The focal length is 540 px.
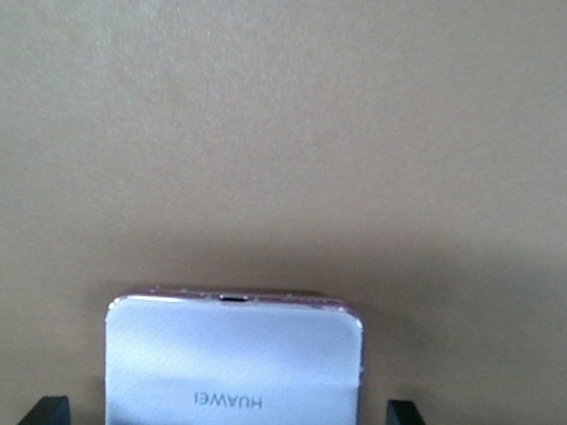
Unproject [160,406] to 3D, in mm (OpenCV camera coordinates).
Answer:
(-35, 54, 148)

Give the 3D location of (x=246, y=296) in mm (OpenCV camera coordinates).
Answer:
(-11, 25, 157)

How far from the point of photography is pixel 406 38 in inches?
6.30

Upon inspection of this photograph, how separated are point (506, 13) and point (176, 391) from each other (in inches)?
5.71

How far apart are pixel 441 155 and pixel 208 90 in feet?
0.24

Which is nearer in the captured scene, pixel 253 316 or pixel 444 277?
pixel 253 316

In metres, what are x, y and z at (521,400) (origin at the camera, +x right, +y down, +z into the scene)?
(0.075, 0.060, 0.170)

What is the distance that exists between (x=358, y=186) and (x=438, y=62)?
43 millimetres

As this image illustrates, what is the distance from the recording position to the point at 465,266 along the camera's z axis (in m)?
0.17

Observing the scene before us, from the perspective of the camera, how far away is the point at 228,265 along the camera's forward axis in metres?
0.17

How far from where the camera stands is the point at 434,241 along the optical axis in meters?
0.17

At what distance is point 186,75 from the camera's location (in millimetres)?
161

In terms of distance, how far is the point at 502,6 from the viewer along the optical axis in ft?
0.52

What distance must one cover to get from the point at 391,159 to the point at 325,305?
1.92 inches

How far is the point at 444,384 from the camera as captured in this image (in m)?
0.17

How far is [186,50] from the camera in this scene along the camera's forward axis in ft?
0.53

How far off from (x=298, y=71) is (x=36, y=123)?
81 mm

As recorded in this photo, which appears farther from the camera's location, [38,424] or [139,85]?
[139,85]

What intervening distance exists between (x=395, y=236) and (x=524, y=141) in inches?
1.88

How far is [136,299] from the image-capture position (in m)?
0.15
